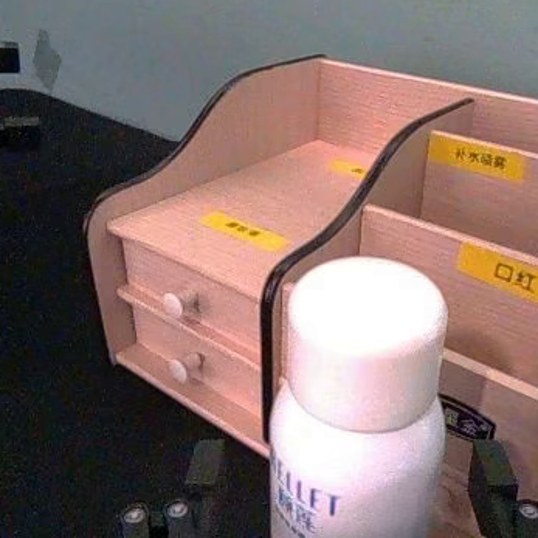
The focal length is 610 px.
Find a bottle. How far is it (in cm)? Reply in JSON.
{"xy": [357, 424], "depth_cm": 13.2}
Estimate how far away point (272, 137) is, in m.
0.378
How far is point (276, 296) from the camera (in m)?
0.240
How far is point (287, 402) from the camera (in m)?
0.144
